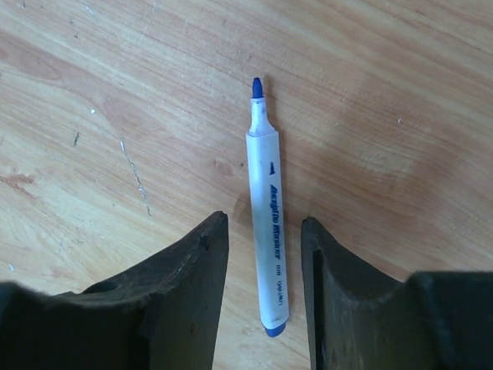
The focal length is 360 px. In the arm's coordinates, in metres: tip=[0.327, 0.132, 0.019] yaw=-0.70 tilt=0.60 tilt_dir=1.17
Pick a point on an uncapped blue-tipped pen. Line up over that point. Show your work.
Uncapped blue-tipped pen: at (269, 230)
Going straight down, the gripper lands at: (263, 221)
Error right in the picture ≈ 0.003 m
Error up in the picture ≈ -0.003 m
Picture right, in the arm's axes = (cos(yaw), sin(yaw)) = (cos(-0.70), sin(-0.70)) = (0.765, -0.644)
Picture up, in the arm's axes = (-sin(yaw), cos(yaw)) = (0.644, 0.765)
Move = error right * picture right + error up * picture up = 0.003 * (0.765, -0.644) + (-0.003) * (0.644, 0.765) = (0.000, -0.004) m
New position = tip + move = (0.327, 0.132) + (0.000, -0.004) = (0.327, 0.128) m
Length of the move = sqrt(0.000^2 + (-0.004)^2) = 0.004 m
Lined up already (within 0.02 m)? 0.004 < 0.02, so yes
